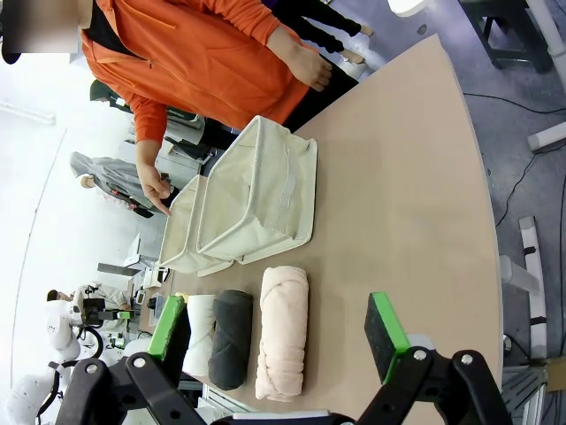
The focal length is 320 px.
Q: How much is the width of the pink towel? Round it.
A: 7 cm
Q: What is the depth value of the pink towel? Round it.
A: 47 cm
